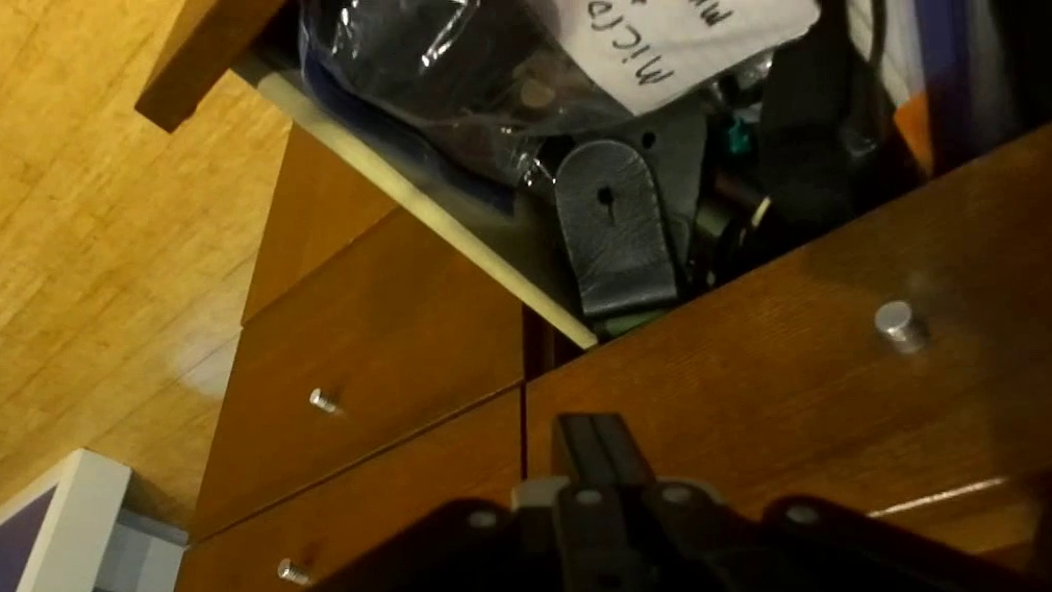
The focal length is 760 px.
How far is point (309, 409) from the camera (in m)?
0.561
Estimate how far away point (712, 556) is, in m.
0.103
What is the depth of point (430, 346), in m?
0.481
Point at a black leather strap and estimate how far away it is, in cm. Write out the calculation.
Location: (618, 224)
Opposite edges: (563, 241), (663, 213)
Span in pixels = √((663 − 563)² + (241 − 213)²) = 104 px
Actual span ≈ 4.9 cm
Distance from the camera = focal length × actual span / span in pixels = 760 × 4.9 / 104 = 35.8 cm
